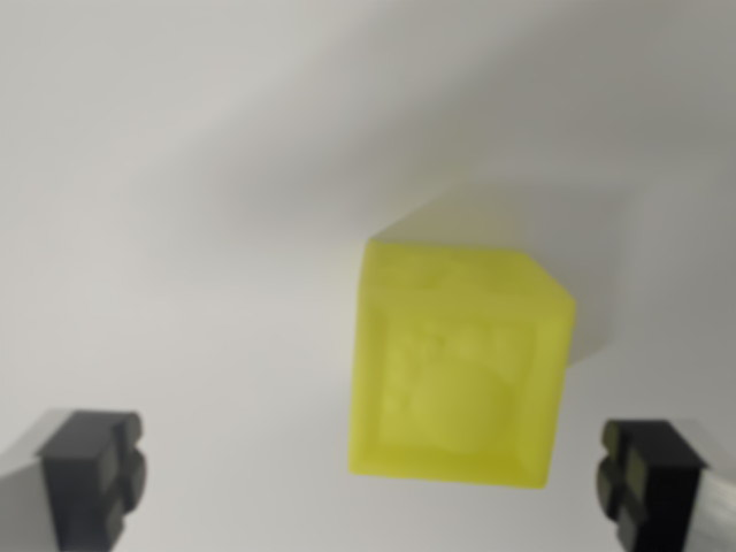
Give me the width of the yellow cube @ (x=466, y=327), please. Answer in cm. 5 cm
